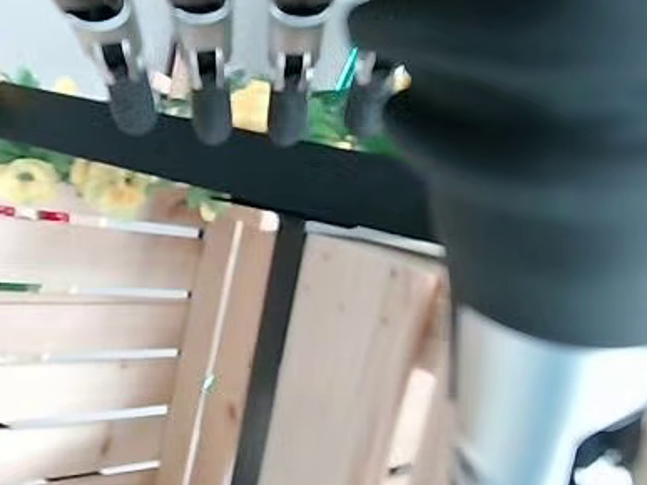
**Compare the depth of the surface at (x=275, y=27) and the surface at (x=507, y=248). Which is farther? Tell me briefly.**
the surface at (x=275, y=27)

**What's the distance to the surface at (x=504, y=378) from the camera position in centimetres? Tell me briefly.**
About 7.2 cm.

**What's the length of the vector from the surface at (x=522, y=283) to the surface at (x=504, y=378) in centimetres? Tell me briefly.**
They're about 1.5 cm apart.

**Estimate the distance from the camera to the surface at (x=574, y=343). Answer in centimetres. Tell me briefly.**
It's about 6.6 cm away.

**How far off is the surface at (x=470, y=301) from whoever took this picture in centimetres? Tell me briefly.**
The depth is 7.2 cm.

**So is the surface at (x=522, y=283) further from the camera than 3 cm, would you say?**
Yes.

